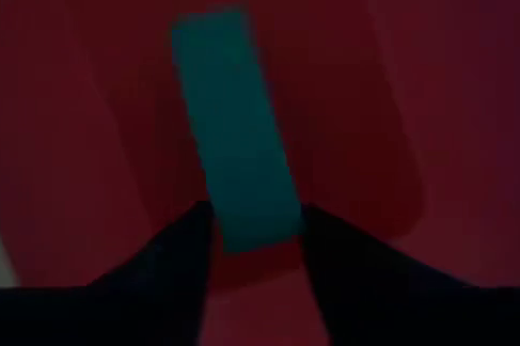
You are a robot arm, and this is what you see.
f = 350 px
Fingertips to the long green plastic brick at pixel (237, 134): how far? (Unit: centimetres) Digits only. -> 2.8
